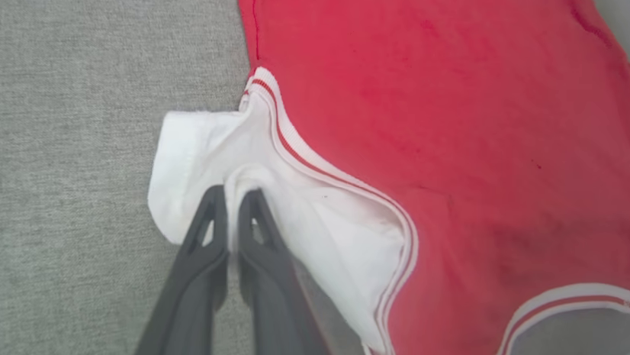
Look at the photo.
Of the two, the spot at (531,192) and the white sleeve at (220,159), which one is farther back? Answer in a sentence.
Looking at the spot at (531,192) and the white sleeve at (220,159), the one further back is the spot at (531,192).

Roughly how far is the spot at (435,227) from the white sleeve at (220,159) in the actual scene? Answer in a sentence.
In the real scene, the spot at (435,227) and the white sleeve at (220,159) are separated by 11.8cm, point to point.

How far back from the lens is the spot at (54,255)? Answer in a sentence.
The estimated depth of the spot at (54,255) from the camera is 13.5cm.

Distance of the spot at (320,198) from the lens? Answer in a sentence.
The camera is separated from the spot at (320,198) by 17.5cm.

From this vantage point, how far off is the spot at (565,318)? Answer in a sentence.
In camera coordinates, the spot at (565,318) has a depth of 25.1cm.

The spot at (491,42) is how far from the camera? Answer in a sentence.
From where the picture was taken, the spot at (491,42) is about 28.6cm away.

